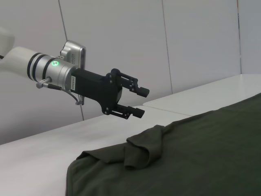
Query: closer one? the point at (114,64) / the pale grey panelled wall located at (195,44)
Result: The point at (114,64).
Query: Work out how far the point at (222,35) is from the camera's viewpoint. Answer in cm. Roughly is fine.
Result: 115 cm.
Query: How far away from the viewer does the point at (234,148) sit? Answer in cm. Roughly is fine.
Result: 46 cm.
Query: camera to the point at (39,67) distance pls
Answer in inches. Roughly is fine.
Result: 20 in.
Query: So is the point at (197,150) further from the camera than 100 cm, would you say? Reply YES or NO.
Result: NO.
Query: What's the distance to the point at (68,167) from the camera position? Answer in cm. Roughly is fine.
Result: 48 cm.
